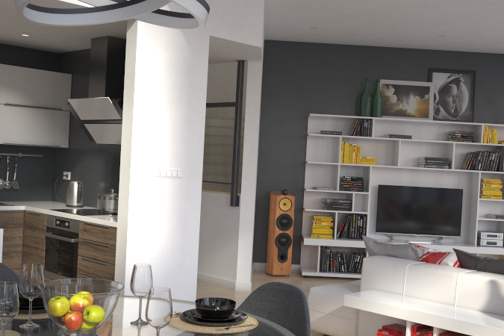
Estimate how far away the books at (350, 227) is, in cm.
849.6
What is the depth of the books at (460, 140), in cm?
851.8
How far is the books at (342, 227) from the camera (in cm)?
850.9
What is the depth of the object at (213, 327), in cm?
259.1
